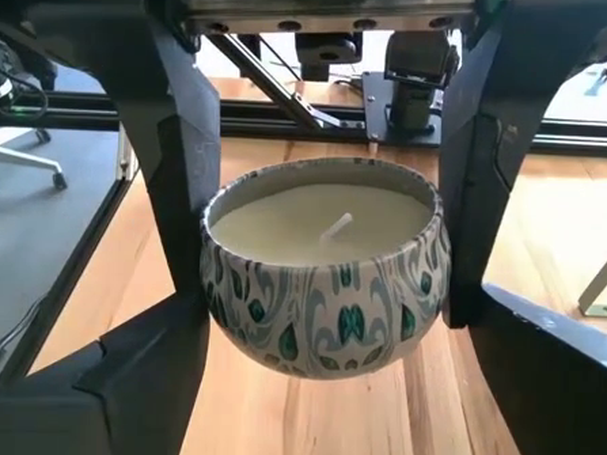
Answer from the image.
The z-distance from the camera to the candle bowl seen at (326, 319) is 88 millimeters.
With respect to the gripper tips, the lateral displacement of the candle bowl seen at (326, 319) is 6 millimeters to the left.
